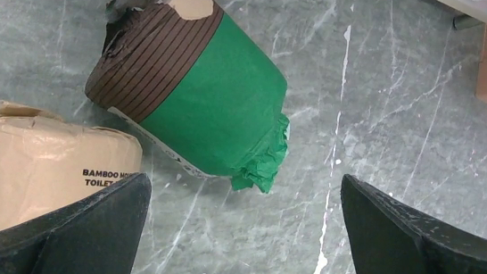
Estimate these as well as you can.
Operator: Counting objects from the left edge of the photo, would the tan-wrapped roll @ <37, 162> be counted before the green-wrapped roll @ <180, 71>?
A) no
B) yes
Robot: B
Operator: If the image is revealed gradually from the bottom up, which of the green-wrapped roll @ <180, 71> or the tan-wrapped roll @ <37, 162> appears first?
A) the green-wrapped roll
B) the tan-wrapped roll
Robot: B
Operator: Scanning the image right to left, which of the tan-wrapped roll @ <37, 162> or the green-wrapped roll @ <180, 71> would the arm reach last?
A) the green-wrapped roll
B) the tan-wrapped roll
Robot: B
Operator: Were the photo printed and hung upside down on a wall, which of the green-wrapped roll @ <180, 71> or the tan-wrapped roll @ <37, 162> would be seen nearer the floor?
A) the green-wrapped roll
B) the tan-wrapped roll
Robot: A
